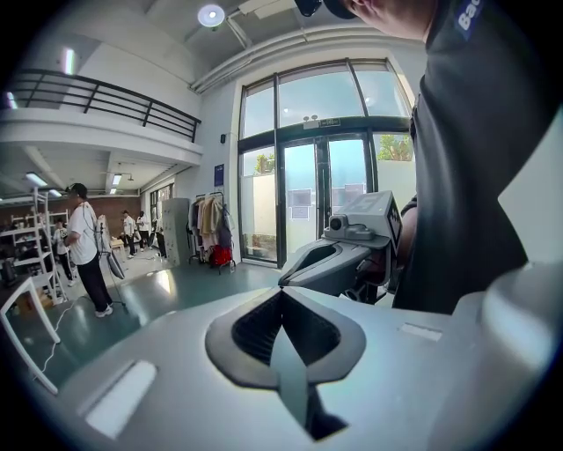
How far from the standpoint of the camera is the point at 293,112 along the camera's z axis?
194.8 cm

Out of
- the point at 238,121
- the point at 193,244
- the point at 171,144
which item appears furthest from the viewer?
the point at 193,244

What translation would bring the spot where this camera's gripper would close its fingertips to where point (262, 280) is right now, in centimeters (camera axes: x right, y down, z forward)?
(-29.6, 83.9, 183.4)

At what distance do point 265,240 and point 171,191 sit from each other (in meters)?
3.579

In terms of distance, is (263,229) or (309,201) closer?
(309,201)

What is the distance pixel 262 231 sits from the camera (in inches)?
97.55

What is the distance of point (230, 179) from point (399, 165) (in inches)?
111.46

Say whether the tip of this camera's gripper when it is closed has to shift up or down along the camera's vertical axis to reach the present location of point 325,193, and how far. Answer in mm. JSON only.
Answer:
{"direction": "up", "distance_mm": 505}

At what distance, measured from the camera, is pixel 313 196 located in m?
2.049

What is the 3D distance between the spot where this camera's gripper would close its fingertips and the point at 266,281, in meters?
2.003

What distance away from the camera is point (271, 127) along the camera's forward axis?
2132mm

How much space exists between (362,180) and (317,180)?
0.696 m

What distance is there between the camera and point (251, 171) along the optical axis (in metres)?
2.455

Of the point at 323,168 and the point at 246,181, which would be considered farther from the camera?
the point at 246,181

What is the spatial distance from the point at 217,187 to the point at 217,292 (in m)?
1.851

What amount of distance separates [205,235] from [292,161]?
1920 millimetres

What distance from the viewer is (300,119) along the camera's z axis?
1.922 m

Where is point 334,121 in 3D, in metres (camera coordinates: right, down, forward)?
(0.845, -1.609, 1.722)

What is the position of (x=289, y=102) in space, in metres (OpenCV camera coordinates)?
(0.157, -2.200, 1.944)

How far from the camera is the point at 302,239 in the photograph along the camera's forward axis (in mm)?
2199

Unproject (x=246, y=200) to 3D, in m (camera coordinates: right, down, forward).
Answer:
(-0.670, -0.434, 2.518)

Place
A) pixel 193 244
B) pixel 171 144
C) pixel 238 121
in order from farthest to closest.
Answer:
pixel 193 244 > pixel 238 121 > pixel 171 144

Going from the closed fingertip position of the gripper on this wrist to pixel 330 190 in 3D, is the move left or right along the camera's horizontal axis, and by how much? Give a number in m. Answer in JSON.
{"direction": "right", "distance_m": 0.739}

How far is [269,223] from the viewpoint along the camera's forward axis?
2.390 m

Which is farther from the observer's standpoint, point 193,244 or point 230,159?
point 193,244

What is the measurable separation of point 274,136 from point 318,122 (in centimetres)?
79.4

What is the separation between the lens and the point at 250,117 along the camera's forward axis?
2.260 meters
